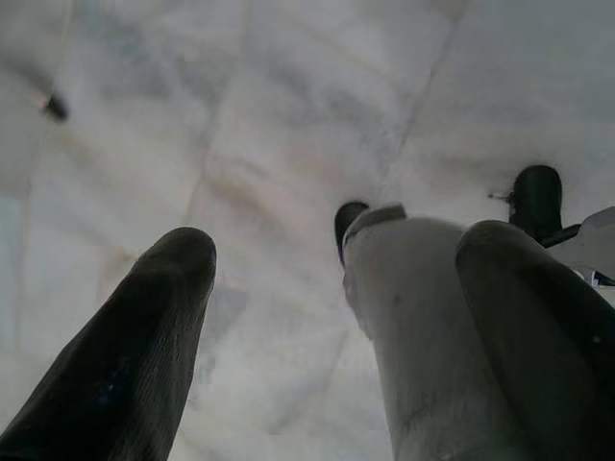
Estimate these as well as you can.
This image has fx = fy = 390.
Find which of the spot at pixel (x=476, y=292) and the spot at pixel (x=219, y=73) lies farther from the camera. Tell me briefly.
=> The spot at pixel (x=219, y=73) is further.
Is the gap between the camera and the spot at pixel (x=183, y=355) smaller than 3cm? Reply YES or NO.
=> NO
If you stretched a string from the spot at pixel (x=253, y=198) straight to the spot at pixel (x=219, y=73), how long would it be? Tell me briefly.
=> It comes to 19.0cm.
How far off is the spot at pixel (x=131, y=217) from whoever took this picture? Tell me briefly.
=> About 61.6cm from the camera.
How far is the spot at pixel (x=259, y=57) from me, looking through this camera? Tell me briefly.
=> Roughly 55.8cm.
Let me know whether the spot at pixel (x=276, y=123) is farther from the camera than 100cm. Reply YES or NO.
=> NO
